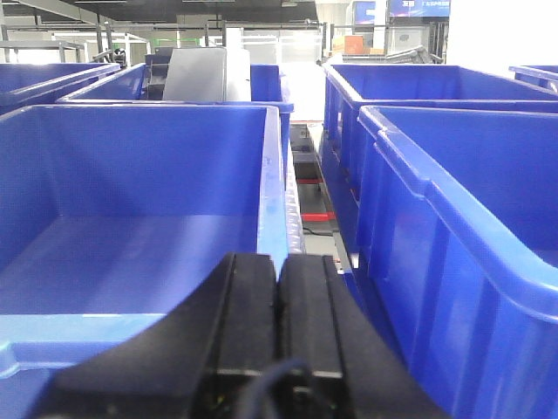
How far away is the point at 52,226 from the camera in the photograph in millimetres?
584

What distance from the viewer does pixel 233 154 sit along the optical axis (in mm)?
598

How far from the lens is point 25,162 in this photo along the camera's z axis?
0.549 metres

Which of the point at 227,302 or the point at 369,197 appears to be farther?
the point at 369,197

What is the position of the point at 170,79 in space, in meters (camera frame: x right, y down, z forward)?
(-0.197, -0.221, 0.865)

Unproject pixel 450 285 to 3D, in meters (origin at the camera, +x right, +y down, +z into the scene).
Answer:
(0.112, 0.059, 0.268)

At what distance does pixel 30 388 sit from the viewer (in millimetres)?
183

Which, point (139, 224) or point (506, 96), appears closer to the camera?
point (139, 224)

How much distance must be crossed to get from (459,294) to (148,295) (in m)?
0.318

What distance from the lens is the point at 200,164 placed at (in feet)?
1.973

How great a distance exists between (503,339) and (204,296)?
17.9cm

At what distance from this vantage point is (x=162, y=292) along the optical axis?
463mm

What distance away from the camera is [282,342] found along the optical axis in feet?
0.264

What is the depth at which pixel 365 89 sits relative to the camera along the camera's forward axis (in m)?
1.064

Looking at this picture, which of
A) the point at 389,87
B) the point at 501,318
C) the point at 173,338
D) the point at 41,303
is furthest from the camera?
the point at 389,87

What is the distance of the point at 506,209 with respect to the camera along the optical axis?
53.5 centimetres

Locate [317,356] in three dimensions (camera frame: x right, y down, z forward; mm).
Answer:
(9, 29, 76)

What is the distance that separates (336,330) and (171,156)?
0.540m

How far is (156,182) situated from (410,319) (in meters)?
0.394

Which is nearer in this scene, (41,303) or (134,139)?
(41,303)

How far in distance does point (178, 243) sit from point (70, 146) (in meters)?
0.204

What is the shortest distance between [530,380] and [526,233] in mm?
381

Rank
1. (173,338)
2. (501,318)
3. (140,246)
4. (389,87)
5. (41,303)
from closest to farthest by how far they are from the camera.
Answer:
(173,338) < (501,318) < (41,303) < (140,246) < (389,87)
